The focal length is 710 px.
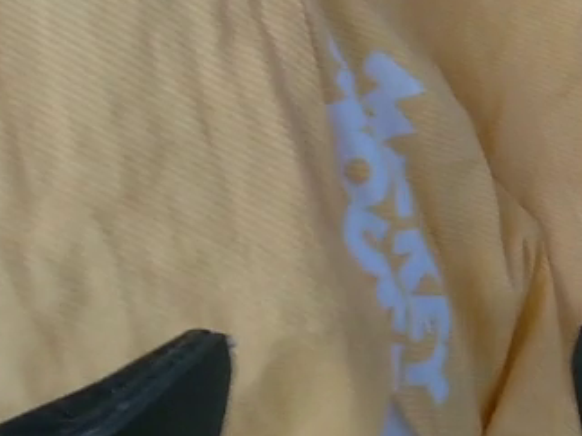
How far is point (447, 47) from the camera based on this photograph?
0.962 ft

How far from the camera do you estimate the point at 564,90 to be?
10.83 inches

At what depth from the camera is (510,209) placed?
279 millimetres

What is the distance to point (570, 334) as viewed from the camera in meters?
0.280

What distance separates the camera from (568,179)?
0.277m

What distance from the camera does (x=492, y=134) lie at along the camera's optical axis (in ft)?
0.948

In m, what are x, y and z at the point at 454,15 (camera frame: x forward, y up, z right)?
(0.292, 0.084, 0.069)

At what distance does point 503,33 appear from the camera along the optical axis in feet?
0.934

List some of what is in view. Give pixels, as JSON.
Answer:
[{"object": "pillowcase", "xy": [100, 87]}]

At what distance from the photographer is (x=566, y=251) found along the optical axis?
0.278 meters
